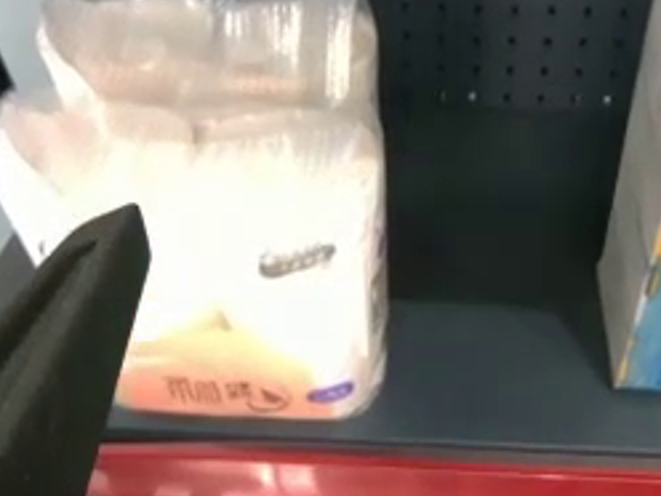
> Depth estimate for the spot at 630,46, please.
A: 34.6 cm
B: 54.6 cm
C: 86.1 cm
B
> What is the distance between the camera and the spot at 537,308?
A: 47.0 cm
B: 26.1 cm
A
> Please give distance of the spot at 537,308 from the spot at 73,17.
A: 68.4 cm
B: 27.5 cm
C: 107.8 cm
D: 43.3 cm
B
> does the spot at 163,342 sit further than 100 cm away from the lens
A: Yes
B: No
B
> So how far away from us is the spot at 73,17 in this picture?
A: 41.6 cm
B: 24.7 cm
A
> I need the actual distance from the spot at 163,342 to the spot at 443,396, not the on-screen one.
A: 35.5 cm
B: 14.1 cm
C: 22.4 cm
B
> What depth would a depth sensor at the camera report for the spot at 443,396?
A: 43.8 cm
B: 177.1 cm
C: 88.1 cm
A
> Tell which is farther away: the spot at 107,150 or the spot at 129,20.
A: the spot at 129,20
B: the spot at 107,150
A
